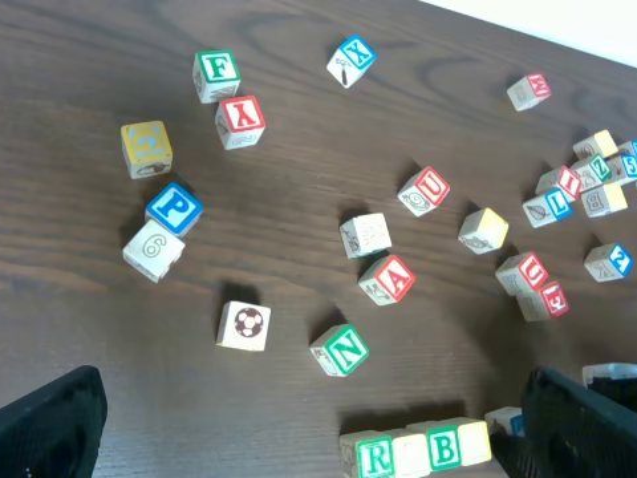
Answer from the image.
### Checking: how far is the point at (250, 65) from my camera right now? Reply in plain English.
The depth of the point at (250, 65) is 15.6 in.

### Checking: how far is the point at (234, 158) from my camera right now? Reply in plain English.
The depth of the point at (234, 158) is 14.4 in.

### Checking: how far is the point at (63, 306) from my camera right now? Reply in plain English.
The depth of the point at (63, 306) is 11.4 in.

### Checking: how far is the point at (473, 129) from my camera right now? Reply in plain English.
The depth of the point at (473, 129) is 19.1 in.

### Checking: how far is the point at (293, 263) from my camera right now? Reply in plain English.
The depth of the point at (293, 263) is 14.2 in.

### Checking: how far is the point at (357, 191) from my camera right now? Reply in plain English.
The depth of the point at (357, 191) is 15.9 in.

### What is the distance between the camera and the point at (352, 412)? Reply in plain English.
The distance from the camera to the point at (352, 412) comes out to 13.7 in.

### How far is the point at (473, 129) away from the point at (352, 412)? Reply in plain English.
As the crow flies, the point at (473, 129) to the point at (352, 412) is 13.0 in.

